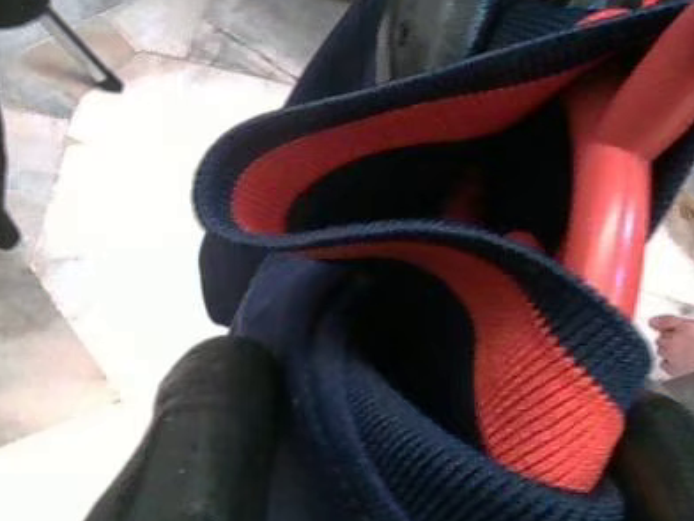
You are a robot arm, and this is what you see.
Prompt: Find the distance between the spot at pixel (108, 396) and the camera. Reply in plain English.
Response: Somewhere near 84.7 cm.

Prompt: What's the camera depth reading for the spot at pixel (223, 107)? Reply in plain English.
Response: Depth: 113.1 cm.

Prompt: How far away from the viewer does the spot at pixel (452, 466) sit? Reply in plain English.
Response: It's 6.5 cm away.

